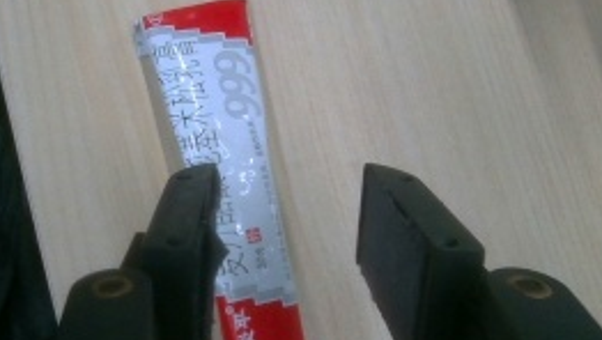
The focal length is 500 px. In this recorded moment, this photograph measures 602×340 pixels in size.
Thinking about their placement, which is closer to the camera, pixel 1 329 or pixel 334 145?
pixel 334 145

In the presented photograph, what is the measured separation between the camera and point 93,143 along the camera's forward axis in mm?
136

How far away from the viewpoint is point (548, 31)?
0.166 meters

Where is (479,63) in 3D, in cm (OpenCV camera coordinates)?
(5.4, -3.3, 16.1)

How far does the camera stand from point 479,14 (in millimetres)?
163

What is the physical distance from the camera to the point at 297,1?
15.3 cm

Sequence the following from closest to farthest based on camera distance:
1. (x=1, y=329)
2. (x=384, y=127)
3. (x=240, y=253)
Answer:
(x=240, y=253)
(x=384, y=127)
(x=1, y=329)

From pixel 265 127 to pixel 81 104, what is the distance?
0.175 ft

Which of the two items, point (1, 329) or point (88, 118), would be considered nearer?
point (88, 118)

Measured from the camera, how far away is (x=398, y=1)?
0.159 m

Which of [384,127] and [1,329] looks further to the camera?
[1,329]

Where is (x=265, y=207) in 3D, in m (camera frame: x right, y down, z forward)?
(-0.010, 0.010, 0.134)

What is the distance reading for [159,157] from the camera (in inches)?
5.50

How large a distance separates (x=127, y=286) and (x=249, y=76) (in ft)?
0.277

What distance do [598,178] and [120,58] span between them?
149 millimetres

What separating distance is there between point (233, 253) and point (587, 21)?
134 mm

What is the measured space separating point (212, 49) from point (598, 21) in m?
0.123

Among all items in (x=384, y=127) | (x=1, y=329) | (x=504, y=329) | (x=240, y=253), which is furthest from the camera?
(x=1, y=329)

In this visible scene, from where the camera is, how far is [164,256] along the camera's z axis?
0.242 ft

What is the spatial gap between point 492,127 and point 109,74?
0.380 ft

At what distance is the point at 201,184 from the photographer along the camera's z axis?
0.305 ft

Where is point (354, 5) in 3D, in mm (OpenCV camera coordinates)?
(16, -50, 156)

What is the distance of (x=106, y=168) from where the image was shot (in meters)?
0.136
